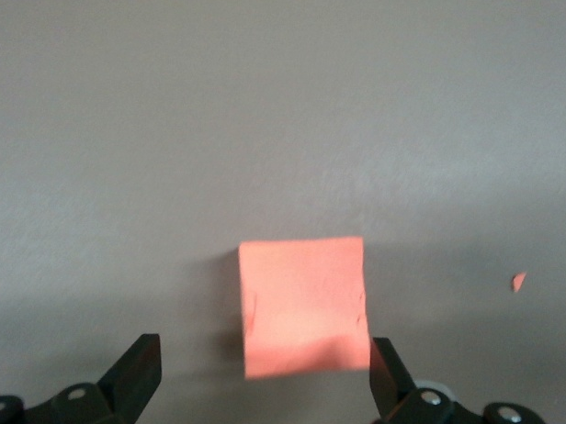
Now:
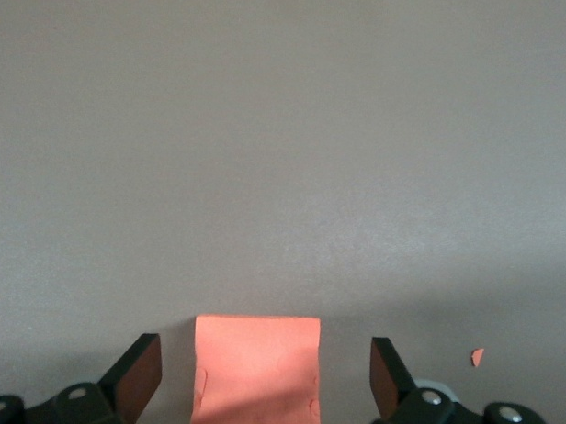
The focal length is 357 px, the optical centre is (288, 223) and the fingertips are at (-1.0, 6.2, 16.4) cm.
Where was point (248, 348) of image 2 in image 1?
[294, 269]
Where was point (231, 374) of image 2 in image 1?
[280, 295]
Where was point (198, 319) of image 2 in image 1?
[241, 245]
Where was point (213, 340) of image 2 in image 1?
[259, 264]
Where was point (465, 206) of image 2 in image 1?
[513, 127]
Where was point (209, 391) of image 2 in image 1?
[259, 312]
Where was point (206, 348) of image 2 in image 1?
[252, 271]
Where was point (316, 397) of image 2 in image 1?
[363, 314]
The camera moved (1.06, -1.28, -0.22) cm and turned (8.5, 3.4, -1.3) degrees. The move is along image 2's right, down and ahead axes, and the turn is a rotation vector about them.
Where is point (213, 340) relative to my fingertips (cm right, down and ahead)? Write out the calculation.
Match in image 1: (259, 264)
Lens distortion: small
With the camera's turn undone = (259, 264) rotated by (-8.5, -3.4, 1.3) degrees = (235, 319)
Parallax in x = 235 - 213 = 22 px
Pixels from centre = 235 - 288 = -53 px
Depth = (focal length × move right - pixels from centre × move ahead) / parallax = (357 × 1.06 - (-53) × (-0.22)) / 22 = (378.42 - 11.66) / 22 = 366.76 / 22 = 16.7 cm
Right of the camera = (x - centre x) × depth / focal length = (213 - 288) × 16.7 / 357 = -3.5 cm
Down from the camera = (y - centre y) × depth / focal length = (340 - 223) × 16.7 / 357 = 5.5 cm
Offset = (right, down, depth) - fingertips = (-3.5, 5.5, 16.7) - (-1.0, 6.2, 16.4) = (-2.5, -0.7, 0.3) cm
Between the fingers? maybe
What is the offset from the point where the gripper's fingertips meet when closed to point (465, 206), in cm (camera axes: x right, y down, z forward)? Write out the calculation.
Match in image 1: (513, 127)
Lens distortion: small
With the camera's turn undone = (513, 127) rotated by (-8.5, -3.4, 1.3) degrees = (480, 189)
Parallax in y = 189 - 206 = -17 px
Pixels from centre = 189 - 223 = -34 px
Depth = (focal length × move down - pixels from centre × move ahead) / parallax = (357 × (-1.28) - (-34) × (-0.22)) / (-17) = (-456.96 - 7.48) / (-17) = -464.44 / (-17) = 27.3 cm
Right of the camera = (x - centre x) × depth / focal length = (465 - 288) × 27.3 / 357 = 13.5 cm
Down from the camera = (y - centre y) × depth / focal length = (206 - 223) × 27.3 / 357 = -1.3 cm
Offset = (right, down, depth) - fingertips = (13.5, -1.3, 27.3) - (-1.0, 6.2, 16.4) = (14.5, -7.5, 10.9) cm
Between the fingers? no
